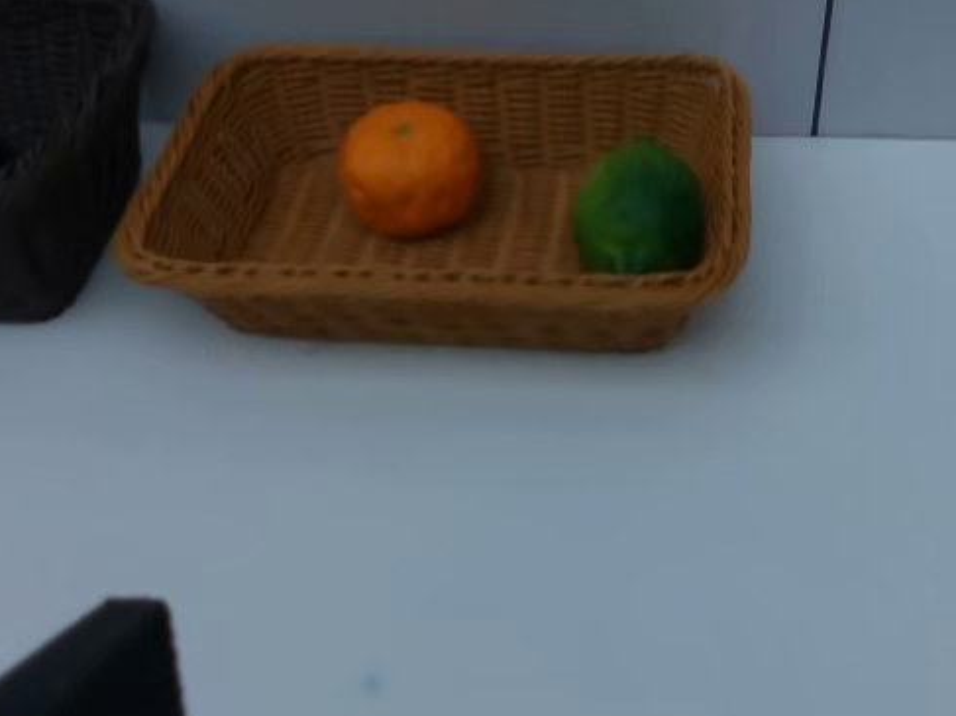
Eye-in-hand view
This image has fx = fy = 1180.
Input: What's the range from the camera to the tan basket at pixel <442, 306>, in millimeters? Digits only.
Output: 540
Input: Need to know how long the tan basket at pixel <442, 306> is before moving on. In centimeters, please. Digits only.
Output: 29.6
